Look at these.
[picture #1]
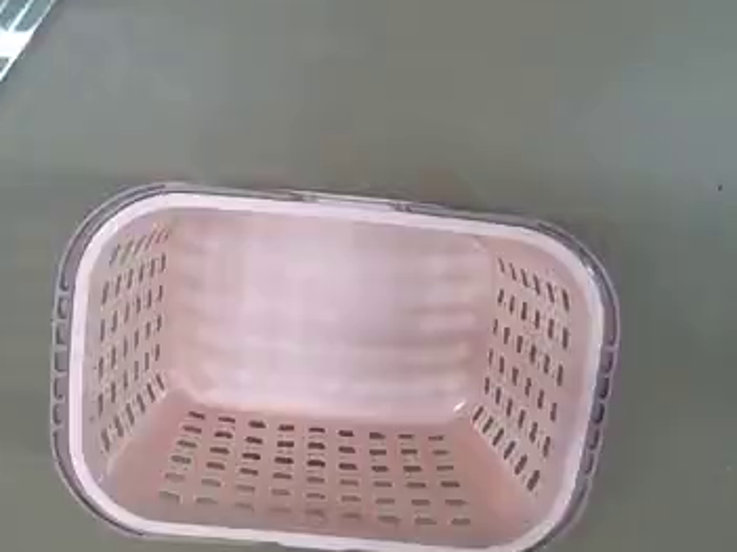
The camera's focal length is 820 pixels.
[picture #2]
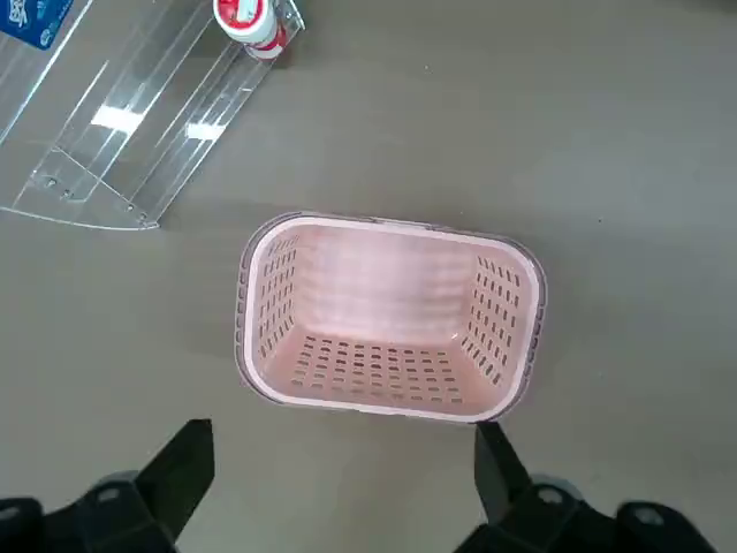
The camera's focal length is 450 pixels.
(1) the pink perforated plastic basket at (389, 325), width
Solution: ~200 mm
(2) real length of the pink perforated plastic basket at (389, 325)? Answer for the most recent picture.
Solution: ~298 mm
